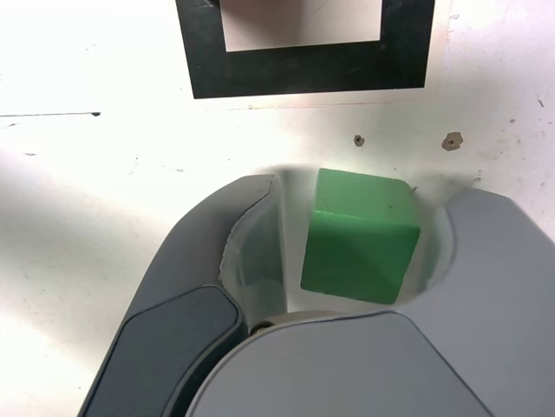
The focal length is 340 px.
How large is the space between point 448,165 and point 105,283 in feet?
0.710

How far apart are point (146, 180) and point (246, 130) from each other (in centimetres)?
6.3

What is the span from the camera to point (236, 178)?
168mm

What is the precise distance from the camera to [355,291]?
0.131 metres

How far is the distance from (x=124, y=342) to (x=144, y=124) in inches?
4.80

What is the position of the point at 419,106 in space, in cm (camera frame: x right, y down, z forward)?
(5.9, -4.2, 13.8)

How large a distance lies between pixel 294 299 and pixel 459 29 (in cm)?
14.9

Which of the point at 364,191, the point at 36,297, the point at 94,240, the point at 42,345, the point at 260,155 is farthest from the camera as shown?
the point at 42,345

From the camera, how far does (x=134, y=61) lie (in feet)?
0.487

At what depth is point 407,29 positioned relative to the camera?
125 mm

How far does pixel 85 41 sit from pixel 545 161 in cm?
20.4

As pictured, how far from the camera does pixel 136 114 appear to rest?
0.161m

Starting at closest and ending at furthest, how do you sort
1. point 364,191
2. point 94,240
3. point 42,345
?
point 364,191 → point 94,240 → point 42,345

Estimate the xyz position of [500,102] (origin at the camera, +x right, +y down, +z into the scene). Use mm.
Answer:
(89, -42, 132)

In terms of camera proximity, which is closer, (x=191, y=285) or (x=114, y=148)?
(x=191, y=285)

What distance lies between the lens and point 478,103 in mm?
133

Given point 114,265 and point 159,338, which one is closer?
point 159,338

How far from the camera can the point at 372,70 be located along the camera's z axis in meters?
0.134

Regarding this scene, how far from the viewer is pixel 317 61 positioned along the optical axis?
0.136 metres

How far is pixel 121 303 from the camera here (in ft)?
0.762

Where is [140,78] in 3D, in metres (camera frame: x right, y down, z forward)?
(-0.060, -0.059, 0.152)

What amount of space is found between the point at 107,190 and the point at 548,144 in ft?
0.690
